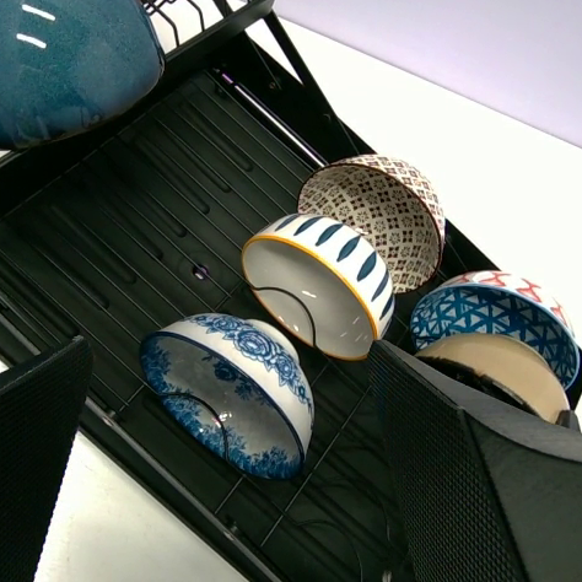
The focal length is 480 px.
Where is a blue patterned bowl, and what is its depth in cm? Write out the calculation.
Pixel: (233, 364)
Endpoints: (175, 323), (305, 453)
Span in pixels = √((305 - 175)² + (453 - 323)²) = 184 px
Physical span ≈ 9.7 cm
Depth = focal length × physical span / span in pixels = 480 × 9.7 / 184 = 25.3 cm
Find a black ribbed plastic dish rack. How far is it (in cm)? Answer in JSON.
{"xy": [103, 235], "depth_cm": 37.4}
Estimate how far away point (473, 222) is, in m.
0.534
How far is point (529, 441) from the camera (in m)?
0.072
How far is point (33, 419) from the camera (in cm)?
11.0
